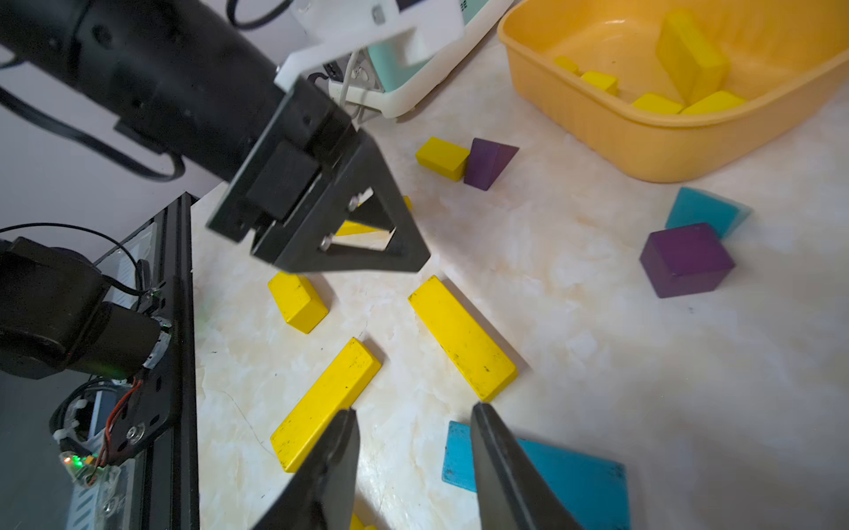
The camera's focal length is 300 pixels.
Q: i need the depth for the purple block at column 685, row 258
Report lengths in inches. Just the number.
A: 6.7
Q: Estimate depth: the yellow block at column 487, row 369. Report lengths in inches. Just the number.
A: 7.5
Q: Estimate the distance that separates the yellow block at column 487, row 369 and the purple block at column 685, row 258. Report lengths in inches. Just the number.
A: 5.1
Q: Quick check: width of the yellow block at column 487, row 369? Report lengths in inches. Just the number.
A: 1.1
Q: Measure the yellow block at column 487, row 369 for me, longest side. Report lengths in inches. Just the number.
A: 3.6
